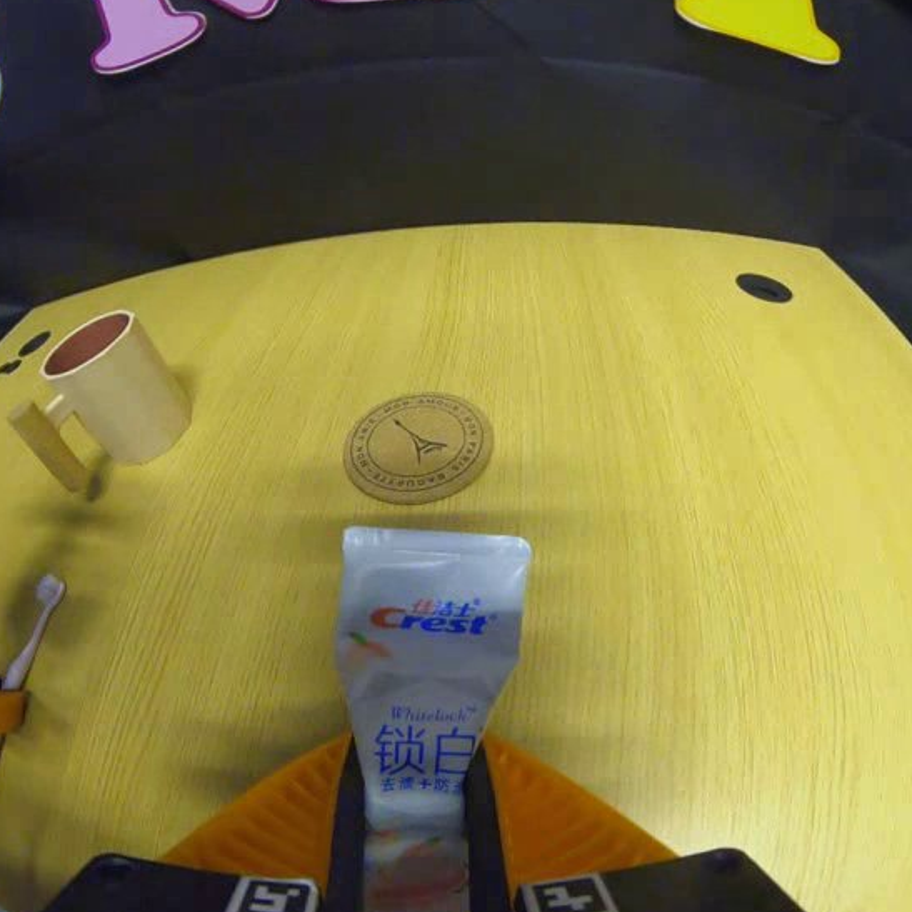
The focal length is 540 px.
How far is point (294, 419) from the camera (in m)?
0.35
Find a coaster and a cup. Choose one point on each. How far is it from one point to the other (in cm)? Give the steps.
Coaster: pixel (420, 447), depth ≈ 31.2 cm
Cup: pixel (110, 389), depth ≈ 29.8 cm
Difference across the image ≈ 20.3 cm
Depth difference = 31.2 - 29.8 = 1.4 cm
Distance = √(difference across the image² + depth difference²) = √(20.3² + 1.4²) = 20.3 cm
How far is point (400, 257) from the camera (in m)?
0.47
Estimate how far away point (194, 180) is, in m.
0.43
